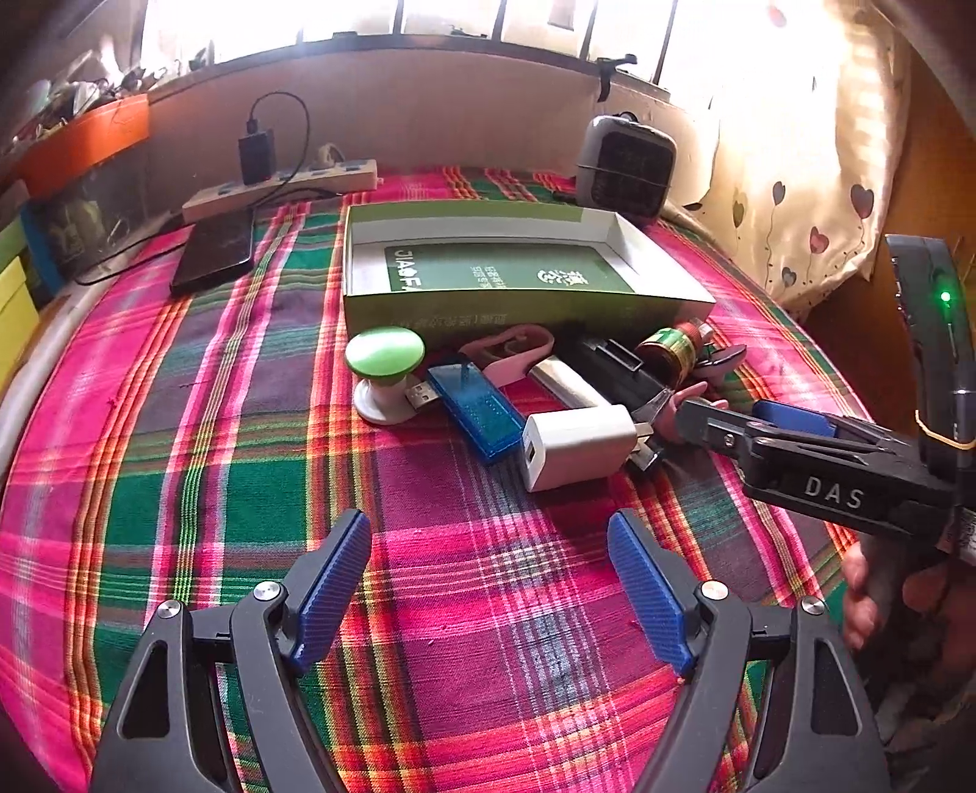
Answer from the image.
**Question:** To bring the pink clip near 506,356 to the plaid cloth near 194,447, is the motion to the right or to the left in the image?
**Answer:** left

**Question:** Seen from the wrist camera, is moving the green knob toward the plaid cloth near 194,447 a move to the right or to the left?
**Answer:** left

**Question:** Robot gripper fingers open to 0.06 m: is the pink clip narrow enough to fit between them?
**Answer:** yep

